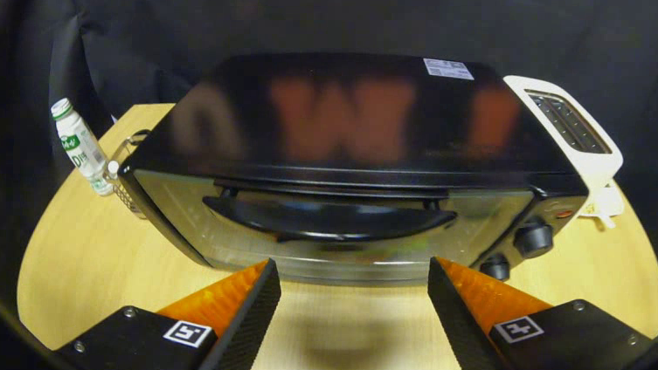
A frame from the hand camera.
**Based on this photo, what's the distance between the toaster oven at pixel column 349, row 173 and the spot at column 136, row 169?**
roughly 132 mm

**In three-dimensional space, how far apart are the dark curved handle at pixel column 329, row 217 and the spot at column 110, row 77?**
roughly 906 mm

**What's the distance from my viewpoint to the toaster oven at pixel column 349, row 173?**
roughly 144 mm

